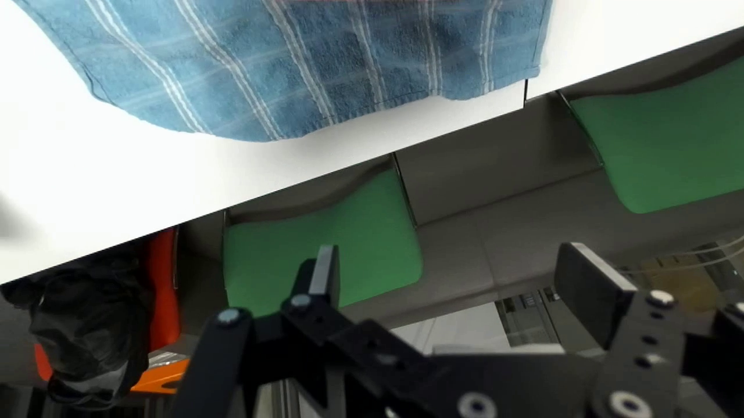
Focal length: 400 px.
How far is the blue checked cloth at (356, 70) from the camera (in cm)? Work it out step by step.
Physical span: about 42.2 cm
Endpoints: (77, 70), (538, 70)
Span in the image = 538 - 77 = 461 px
Distance = focal length * physical span / span in the image = 400 * 42.2 / 461 = 36.6 cm
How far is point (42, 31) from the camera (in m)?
0.29
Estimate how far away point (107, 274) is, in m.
0.82
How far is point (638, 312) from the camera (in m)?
0.10
